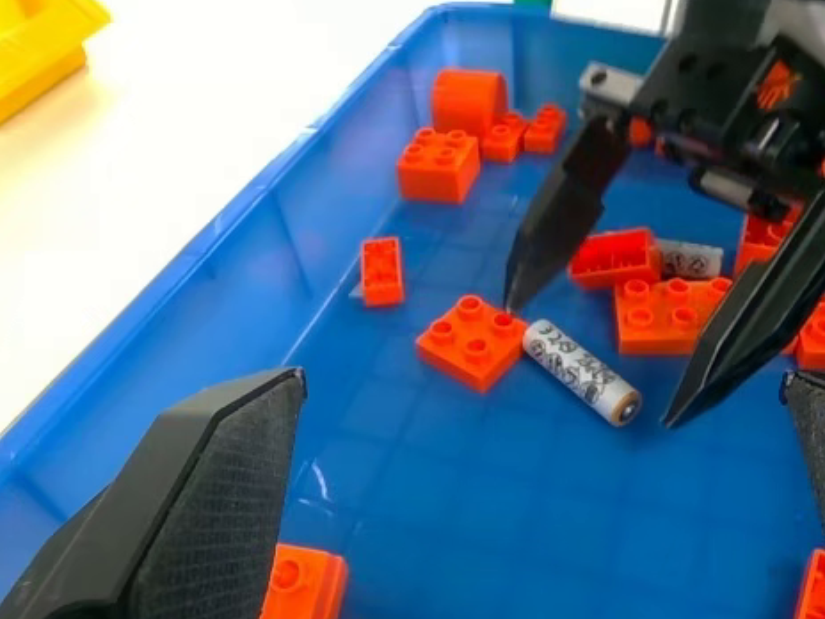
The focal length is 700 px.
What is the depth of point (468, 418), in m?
0.234
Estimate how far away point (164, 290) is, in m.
0.199
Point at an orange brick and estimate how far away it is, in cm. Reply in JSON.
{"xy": [438, 166], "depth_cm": 31.5}
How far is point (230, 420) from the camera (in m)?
0.078
